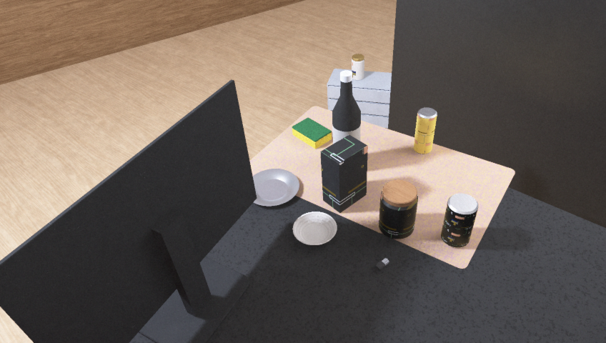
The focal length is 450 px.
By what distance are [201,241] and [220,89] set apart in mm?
321

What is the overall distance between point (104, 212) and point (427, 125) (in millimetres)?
881

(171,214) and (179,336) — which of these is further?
(179,336)

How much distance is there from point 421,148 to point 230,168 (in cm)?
61.3

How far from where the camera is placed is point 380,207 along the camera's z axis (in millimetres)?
1067

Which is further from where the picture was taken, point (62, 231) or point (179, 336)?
point (179, 336)

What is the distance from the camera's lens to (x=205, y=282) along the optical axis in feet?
3.123

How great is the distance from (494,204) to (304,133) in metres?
0.579

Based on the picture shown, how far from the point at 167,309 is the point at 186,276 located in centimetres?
14.7

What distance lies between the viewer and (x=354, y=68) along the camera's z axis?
7.860 ft

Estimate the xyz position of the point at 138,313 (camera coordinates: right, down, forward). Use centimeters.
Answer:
(-30.4, 26.2, 83.0)

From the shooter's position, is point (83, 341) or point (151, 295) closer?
point (83, 341)

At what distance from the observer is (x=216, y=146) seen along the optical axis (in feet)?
2.927

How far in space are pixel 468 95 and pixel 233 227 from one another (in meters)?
0.915

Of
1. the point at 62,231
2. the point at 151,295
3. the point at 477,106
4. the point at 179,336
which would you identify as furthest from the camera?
the point at 477,106

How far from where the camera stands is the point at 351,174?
1114 millimetres

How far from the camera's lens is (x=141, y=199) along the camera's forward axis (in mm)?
752

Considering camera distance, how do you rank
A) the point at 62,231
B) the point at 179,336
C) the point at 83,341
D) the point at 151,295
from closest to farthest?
the point at 62,231 < the point at 83,341 < the point at 151,295 < the point at 179,336

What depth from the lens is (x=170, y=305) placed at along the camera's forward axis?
98.5 cm

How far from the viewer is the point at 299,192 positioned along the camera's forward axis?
48.79 inches

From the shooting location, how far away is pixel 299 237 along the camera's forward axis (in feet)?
3.622

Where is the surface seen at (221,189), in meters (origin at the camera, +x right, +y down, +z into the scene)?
(-0.173, 0.039, 0.951)

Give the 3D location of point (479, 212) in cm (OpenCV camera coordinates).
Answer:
(44.8, 10.4, 113.8)
